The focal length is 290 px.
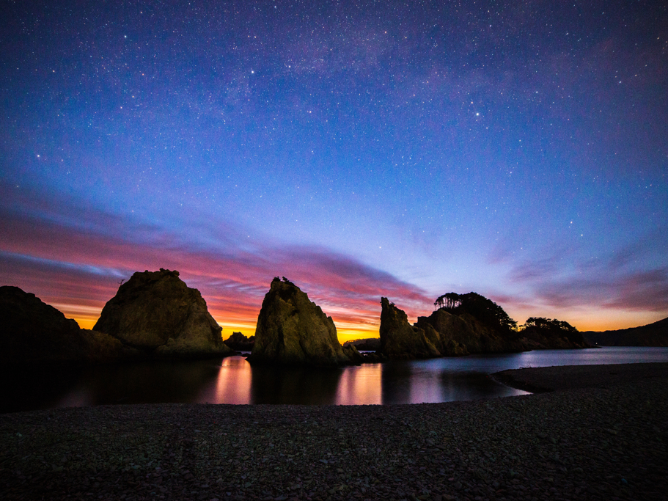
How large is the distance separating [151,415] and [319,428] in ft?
31.3

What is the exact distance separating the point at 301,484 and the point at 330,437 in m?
3.66

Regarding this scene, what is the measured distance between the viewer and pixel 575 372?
3518 cm

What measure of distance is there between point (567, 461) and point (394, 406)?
10.2 metres

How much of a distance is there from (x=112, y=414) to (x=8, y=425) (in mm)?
3944

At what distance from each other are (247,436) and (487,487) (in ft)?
26.3

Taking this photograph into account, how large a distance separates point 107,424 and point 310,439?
937cm

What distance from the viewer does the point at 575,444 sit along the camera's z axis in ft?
31.0

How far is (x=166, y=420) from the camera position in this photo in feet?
43.7

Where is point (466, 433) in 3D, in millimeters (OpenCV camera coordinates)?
(4915, 6867, 10623)

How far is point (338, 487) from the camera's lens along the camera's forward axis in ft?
22.6

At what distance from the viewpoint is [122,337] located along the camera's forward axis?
6384 centimetres

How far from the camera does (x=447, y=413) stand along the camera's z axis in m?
13.7

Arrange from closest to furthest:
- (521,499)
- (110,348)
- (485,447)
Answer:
(521,499) → (485,447) → (110,348)

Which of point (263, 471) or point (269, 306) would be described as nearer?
point (263, 471)

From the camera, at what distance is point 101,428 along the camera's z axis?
11.6 meters

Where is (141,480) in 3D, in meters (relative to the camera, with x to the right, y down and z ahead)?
(-4.99, 6.00, 7.35)

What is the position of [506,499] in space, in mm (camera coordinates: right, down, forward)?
(3722, 5415, 6188)

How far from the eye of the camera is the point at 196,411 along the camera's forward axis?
16.1 meters

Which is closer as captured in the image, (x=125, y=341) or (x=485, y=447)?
(x=485, y=447)

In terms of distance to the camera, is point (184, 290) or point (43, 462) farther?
point (184, 290)

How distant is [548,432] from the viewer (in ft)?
34.7

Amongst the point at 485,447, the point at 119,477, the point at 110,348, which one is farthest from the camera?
the point at 110,348
